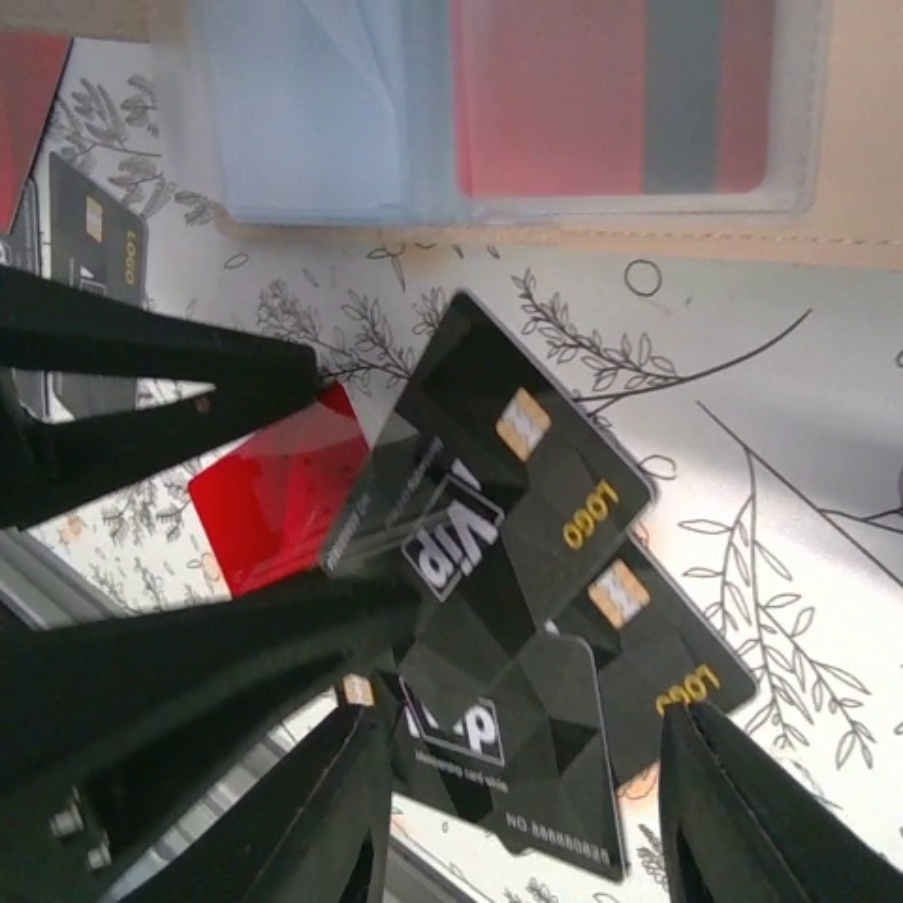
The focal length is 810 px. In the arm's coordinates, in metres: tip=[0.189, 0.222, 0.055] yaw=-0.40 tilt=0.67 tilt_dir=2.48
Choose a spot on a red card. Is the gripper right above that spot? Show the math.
Red card: pixel (602, 96)
Spot straight below the gripper: (722, 599)
Offset right in the image ~ -0.016 m
Offset up in the image ~ 0.076 m
Image right, in the arm's axes = (cos(yaw), sin(yaw)) = (cos(-0.40), sin(-0.40)) = (0.921, -0.389)
Image up, in the arm's axes = (-sin(yaw), cos(yaw)) = (0.389, 0.921)
Move = offset right * image right + offset up * image up = -0.016 * (0.921, -0.389) + 0.076 * (0.389, 0.921) = (0.015, 0.076) m
Goal = tip + move = (0.189, 0.222) + (0.015, 0.076) = (0.204, 0.298) m
Length of the move = sqrt(0.015**2 + 0.076**2) = 0.077 m
Lined up (within 0.02 m)? 0.077 >= 0.02, so no
